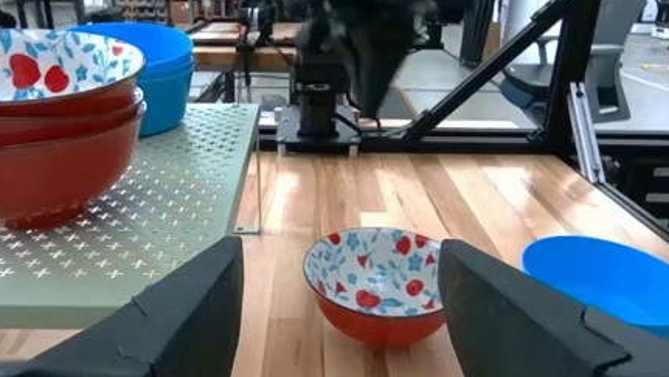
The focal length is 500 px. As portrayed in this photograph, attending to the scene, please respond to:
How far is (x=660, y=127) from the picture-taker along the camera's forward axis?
0.82m

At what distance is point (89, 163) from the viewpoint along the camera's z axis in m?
0.23

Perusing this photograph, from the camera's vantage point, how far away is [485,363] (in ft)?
0.29

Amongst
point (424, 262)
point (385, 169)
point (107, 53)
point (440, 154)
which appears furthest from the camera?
point (440, 154)

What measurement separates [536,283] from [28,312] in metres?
0.19

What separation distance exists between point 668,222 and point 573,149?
20.2cm

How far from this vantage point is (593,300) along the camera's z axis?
43.4cm

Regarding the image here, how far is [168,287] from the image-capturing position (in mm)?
78

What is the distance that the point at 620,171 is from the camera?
76.9 centimetres

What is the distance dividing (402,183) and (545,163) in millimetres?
234

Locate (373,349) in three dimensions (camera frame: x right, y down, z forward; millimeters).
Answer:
(28, 120, 377)

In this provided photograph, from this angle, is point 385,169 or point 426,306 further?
point 385,169

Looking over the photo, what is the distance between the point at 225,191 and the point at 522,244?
351 mm

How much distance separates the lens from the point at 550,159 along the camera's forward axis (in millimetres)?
769

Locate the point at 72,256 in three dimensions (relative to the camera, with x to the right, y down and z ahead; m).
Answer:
(-0.122, 0.032, 0.226)

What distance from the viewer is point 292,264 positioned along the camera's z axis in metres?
0.48

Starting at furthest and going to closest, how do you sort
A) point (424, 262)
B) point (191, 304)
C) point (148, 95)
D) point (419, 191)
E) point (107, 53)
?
point (419, 191), point (424, 262), point (148, 95), point (107, 53), point (191, 304)

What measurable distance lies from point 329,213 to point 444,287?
477 mm

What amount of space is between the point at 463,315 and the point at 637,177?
31.58 inches

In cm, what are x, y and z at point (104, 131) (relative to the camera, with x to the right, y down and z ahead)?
(-10.6, -2.6, 22.4)

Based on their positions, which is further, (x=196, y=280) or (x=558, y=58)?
(x=558, y=58)

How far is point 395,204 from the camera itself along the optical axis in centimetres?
60.9

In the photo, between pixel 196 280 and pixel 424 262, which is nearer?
pixel 196 280
